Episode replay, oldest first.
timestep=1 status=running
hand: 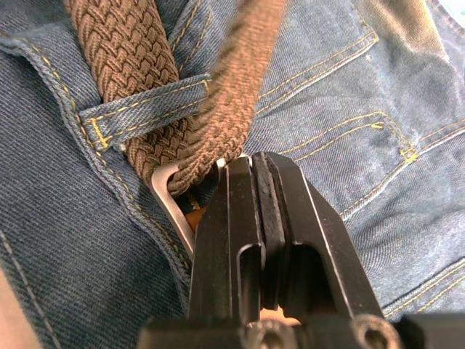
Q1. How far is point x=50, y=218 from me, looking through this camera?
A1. 89mm.

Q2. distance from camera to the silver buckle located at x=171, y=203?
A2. 91mm.

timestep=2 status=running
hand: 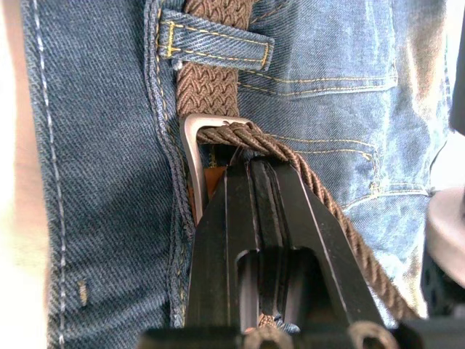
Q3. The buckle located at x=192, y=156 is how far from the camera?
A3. 89mm.

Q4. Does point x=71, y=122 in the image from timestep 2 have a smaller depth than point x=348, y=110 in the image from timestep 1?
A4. Yes.

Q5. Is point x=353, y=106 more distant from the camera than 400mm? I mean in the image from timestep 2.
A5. No.

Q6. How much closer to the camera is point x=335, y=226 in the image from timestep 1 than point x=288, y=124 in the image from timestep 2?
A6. 74mm.

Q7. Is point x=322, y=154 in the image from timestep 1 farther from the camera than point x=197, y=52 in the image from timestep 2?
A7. Yes.

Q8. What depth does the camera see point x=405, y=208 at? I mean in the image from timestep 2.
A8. 237mm.

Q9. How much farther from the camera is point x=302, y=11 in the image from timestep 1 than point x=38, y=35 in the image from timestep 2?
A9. 104mm.

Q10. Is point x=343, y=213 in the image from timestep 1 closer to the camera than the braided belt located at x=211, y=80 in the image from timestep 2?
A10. No.

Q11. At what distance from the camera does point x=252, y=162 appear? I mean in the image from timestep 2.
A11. 85mm.

